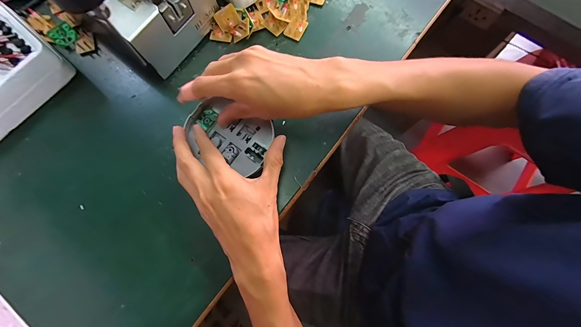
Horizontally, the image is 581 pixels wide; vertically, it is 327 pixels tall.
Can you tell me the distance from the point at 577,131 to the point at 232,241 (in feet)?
1.045

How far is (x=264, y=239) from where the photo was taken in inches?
9.48

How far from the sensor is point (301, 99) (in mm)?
231

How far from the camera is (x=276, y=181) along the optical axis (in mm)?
270

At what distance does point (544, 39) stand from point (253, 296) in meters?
0.884

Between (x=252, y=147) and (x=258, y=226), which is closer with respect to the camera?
(x=258, y=226)

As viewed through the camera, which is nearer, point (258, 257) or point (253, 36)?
point (258, 257)

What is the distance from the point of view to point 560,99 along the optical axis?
221 mm

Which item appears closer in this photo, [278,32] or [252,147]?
[252,147]

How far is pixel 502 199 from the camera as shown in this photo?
13.98 inches

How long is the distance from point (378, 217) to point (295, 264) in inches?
7.34

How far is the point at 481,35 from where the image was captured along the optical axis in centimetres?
66.5

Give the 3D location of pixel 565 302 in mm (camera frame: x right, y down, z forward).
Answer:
(197, 100, 177)

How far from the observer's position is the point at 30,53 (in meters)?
0.286

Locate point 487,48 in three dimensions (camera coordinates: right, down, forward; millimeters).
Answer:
(549, -321, 690)

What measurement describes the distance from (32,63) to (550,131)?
0.545m

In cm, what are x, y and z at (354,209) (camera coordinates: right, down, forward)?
(12.9, 9.3, 49.8)

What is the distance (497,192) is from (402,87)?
1.133 meters

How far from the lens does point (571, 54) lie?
602mm

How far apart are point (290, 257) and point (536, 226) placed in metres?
0.366

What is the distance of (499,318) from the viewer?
211mm

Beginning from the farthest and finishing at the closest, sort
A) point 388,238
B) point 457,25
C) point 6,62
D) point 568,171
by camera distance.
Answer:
point 457,25 > point 388,238 > point 6,62 > point 568,171

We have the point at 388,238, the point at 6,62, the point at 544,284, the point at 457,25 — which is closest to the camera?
the point at 544,284
